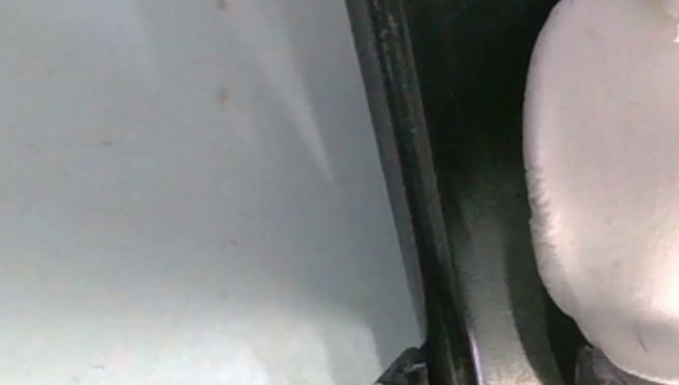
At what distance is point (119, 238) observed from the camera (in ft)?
0.439

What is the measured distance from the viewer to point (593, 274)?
137 mm

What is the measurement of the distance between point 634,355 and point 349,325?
53mm

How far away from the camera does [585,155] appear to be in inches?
5.22

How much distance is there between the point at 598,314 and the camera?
0.455 feet

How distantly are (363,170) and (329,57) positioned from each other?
0.80 inches

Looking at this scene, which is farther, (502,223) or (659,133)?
(502,223)

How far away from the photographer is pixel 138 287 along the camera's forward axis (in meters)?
0.137

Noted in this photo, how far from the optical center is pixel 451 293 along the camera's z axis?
0.146m

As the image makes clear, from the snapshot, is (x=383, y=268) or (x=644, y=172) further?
(x=383, y=268)

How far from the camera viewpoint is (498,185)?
5.79 inches

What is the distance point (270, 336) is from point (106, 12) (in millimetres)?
59

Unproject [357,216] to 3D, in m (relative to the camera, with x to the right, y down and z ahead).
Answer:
(0.004, 0.004, 0.144)

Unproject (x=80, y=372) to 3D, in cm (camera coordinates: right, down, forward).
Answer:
(-4.0, 2.9, 13.9)

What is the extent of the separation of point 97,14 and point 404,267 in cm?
6.5

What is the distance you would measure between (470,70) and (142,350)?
0.071m

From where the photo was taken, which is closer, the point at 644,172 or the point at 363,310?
the point at 644,172

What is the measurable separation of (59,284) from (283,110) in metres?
0.043

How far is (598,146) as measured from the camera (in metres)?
0.131

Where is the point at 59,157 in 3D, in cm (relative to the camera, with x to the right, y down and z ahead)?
(-3.9, -0.5, 12.7)

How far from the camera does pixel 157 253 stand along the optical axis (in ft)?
0.447
